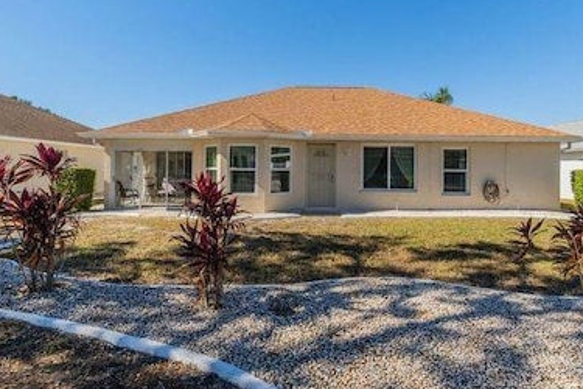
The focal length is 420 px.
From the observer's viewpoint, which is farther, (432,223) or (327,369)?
(432,223)

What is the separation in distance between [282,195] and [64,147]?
1333 cm

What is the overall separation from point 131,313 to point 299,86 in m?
16.6

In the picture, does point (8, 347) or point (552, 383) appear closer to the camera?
point (552, 383)

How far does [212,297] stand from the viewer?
5733 mm

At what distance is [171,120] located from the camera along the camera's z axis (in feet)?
53.2

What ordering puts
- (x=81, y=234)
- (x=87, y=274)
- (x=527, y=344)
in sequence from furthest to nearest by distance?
(x=81, y=234) > (x=87, y=274) > (x=527, y=344)

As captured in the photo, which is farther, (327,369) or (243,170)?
(243,170)

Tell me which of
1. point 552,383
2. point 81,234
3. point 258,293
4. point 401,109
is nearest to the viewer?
point 552,383

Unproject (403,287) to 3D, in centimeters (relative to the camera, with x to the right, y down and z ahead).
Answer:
(176, 141, 649)

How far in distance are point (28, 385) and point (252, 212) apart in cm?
1048

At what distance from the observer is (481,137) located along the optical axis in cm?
1412

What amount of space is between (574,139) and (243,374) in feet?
49.5

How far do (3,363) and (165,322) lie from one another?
1492mm

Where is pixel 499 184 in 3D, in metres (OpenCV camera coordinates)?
(7.70, -0.40, 14.83)

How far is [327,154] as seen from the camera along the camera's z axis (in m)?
15.5

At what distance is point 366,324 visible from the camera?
504cm

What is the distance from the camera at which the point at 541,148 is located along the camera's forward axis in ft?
47.8

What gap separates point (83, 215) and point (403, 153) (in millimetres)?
11025

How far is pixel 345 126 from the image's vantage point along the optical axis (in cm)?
1516

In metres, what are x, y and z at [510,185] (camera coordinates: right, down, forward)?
(8.11, -0.34, 14.82)

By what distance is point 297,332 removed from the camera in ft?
15.9

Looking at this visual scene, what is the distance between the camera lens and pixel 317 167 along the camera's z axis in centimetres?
1558
